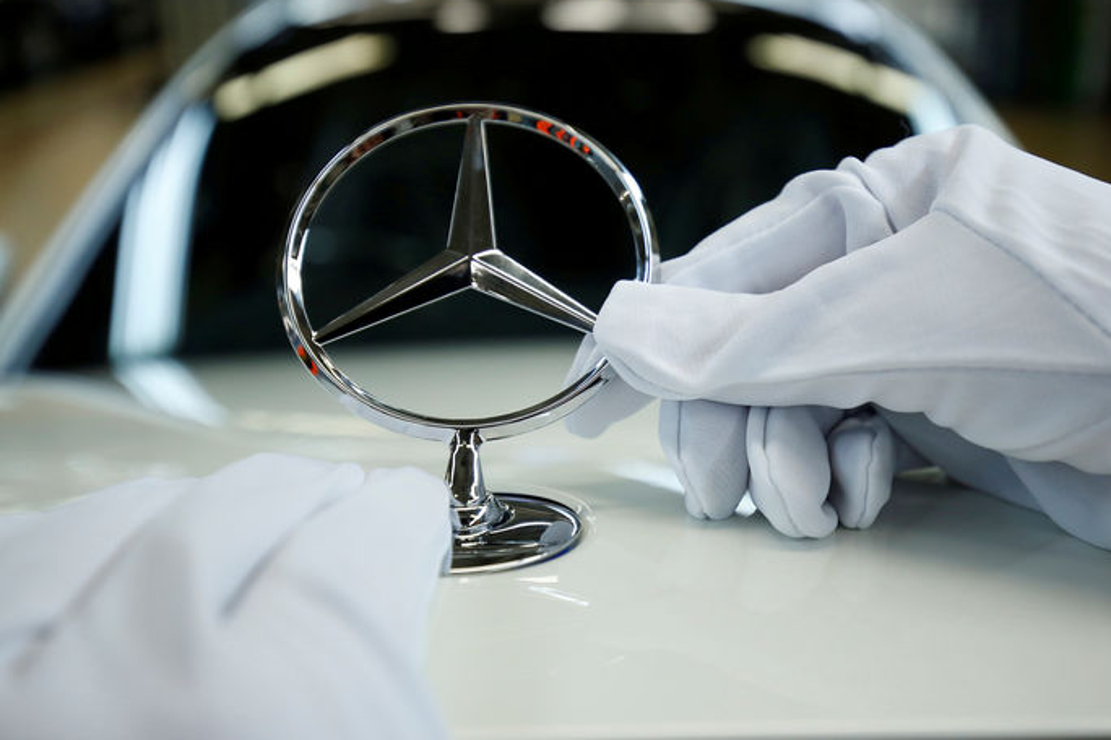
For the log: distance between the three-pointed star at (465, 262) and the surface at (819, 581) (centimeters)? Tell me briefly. Around 7.5 cm.
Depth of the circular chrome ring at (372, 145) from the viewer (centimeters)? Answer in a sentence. It's roughly 25.9 cm from the lens.
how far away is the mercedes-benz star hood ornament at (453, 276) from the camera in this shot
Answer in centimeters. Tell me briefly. 26.3 cm, roughly.
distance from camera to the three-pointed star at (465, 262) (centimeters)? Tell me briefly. 26.3 cm or so.
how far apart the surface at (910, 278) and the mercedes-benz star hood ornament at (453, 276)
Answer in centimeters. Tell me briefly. Roughly 7.2 cm in a straight line.
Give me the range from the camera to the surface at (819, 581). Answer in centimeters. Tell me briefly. Approximately 25.0 cm.
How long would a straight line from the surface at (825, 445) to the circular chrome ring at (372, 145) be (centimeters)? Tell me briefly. Straight line: 8.6 cm.
